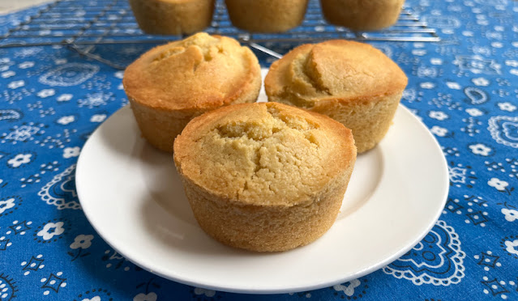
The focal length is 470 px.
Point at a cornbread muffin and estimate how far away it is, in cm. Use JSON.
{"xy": [265, 174], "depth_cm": 19.4}
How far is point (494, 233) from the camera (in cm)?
22.0
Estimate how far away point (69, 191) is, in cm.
24.2
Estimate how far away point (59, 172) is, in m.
0.258
